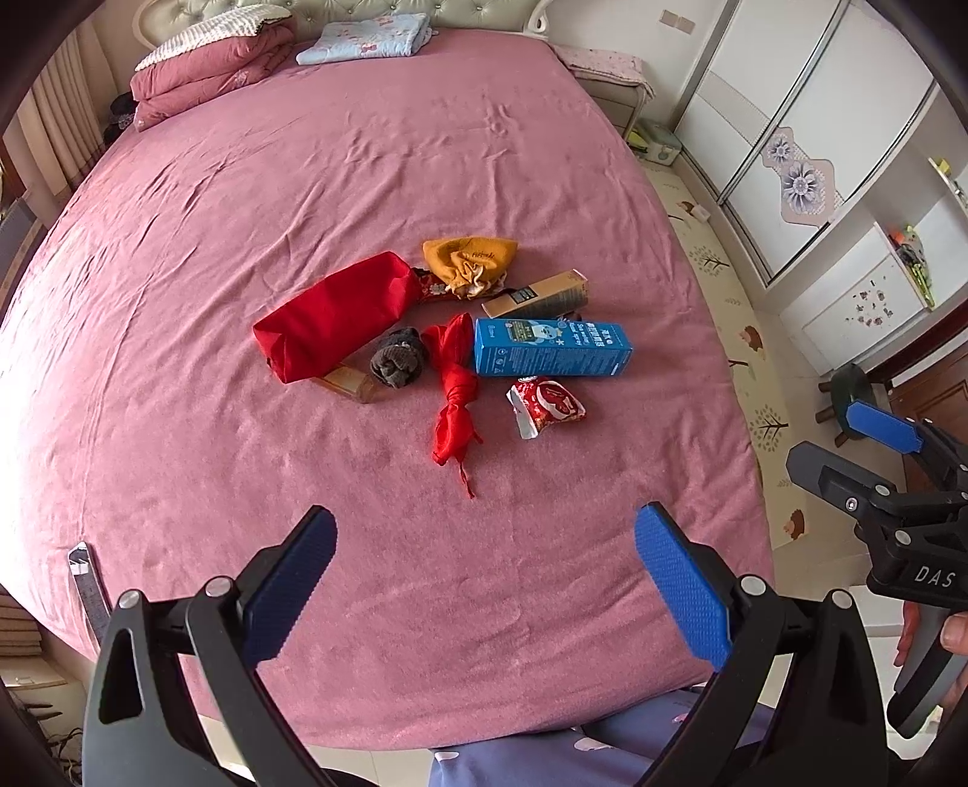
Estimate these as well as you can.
**Question:** width of the blue carton at (509, 348) (centimeters)?
**Answer:** 6

**Question:** Find the real distance, not the image one, between the knotted red cloth at (448, 342) and the blue carton at (509, 348). Report lengths in centimeters.
**Answer:** 7

